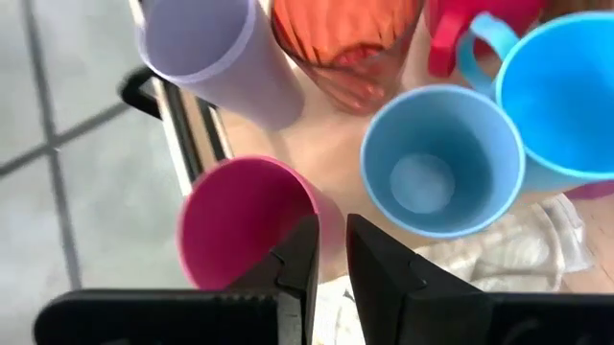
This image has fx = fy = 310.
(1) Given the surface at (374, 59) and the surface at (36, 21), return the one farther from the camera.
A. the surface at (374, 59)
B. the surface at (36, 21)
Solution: B. the surface at (36, 21)
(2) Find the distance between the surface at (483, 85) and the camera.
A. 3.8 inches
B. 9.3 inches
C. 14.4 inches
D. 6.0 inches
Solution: B. 9.3 inches
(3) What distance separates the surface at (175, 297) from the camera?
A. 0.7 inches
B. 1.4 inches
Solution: B. 1.4 inches
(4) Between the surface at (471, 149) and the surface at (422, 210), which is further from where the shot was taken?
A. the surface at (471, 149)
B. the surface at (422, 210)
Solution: B. the surface at (422, 210)
